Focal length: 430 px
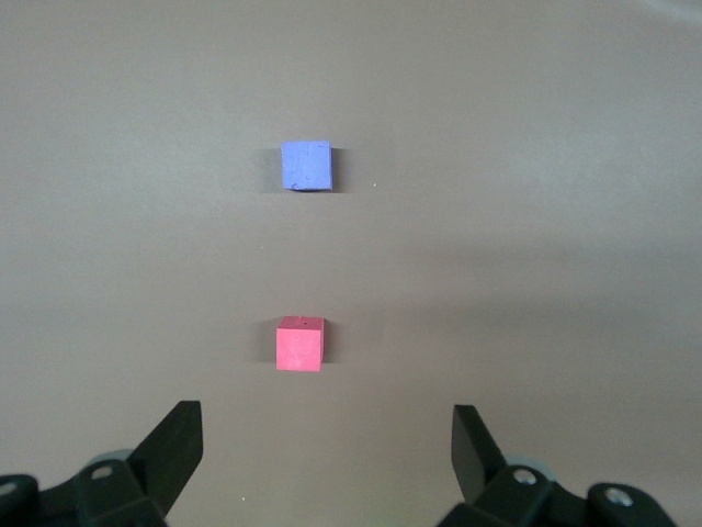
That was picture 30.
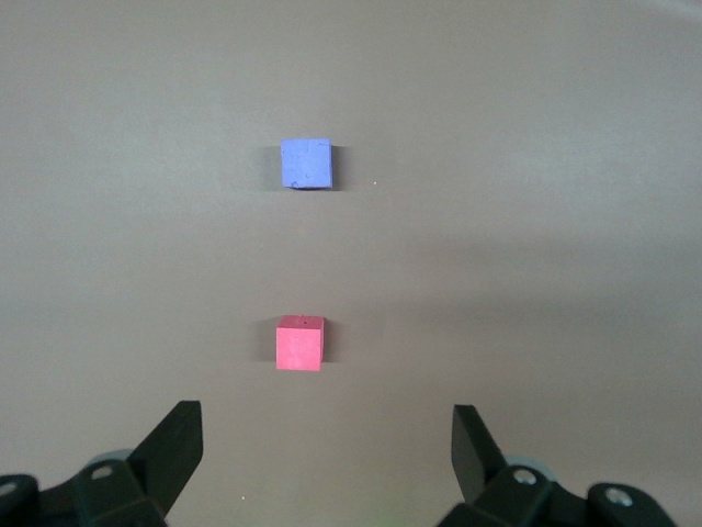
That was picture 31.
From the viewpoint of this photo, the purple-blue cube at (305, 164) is 0.53m away.
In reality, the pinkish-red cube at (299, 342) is 0.07m wide.
